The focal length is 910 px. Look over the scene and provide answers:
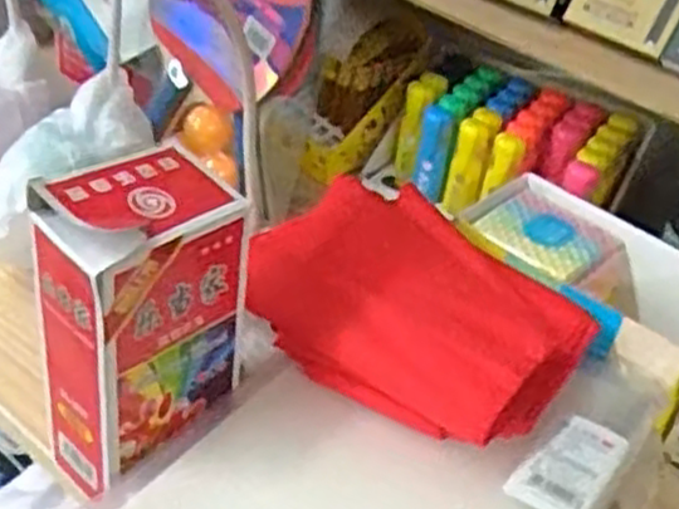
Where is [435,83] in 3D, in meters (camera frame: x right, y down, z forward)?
(0.079, -0.141, 0.750)

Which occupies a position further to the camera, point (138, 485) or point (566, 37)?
point (566, 37)

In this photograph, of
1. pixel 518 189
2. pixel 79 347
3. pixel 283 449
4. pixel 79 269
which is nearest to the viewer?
pixel 79 269

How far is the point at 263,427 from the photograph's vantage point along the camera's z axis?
0.515 metres

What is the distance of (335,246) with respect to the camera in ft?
1.862

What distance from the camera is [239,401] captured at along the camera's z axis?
53.9 cm

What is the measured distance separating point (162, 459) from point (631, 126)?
0.473m

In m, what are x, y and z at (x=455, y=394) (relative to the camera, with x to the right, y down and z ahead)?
(0.066, 0.079, 0.515)

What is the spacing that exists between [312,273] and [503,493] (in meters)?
0.171

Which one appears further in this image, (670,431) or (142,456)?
(670,431)

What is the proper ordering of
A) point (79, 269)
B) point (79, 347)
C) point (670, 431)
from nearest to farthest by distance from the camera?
point (79, 269) → point (79, 347) → point (670, 431)

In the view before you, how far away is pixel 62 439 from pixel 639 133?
50.5 centimetres

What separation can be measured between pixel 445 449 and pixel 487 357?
0.056 metres

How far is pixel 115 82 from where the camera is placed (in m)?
0.709

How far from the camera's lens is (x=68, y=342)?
46.6 cm

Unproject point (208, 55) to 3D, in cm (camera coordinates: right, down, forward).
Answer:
(-11.9, -18.0, 82.5)

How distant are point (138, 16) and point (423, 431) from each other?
16.63 inches

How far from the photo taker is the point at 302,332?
0.542 m

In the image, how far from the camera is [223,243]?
1.532ft

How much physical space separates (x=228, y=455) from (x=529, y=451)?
0.167m

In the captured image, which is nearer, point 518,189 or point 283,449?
point 283,449

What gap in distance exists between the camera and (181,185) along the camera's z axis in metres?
0.472

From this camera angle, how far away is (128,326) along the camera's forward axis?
1.457ft
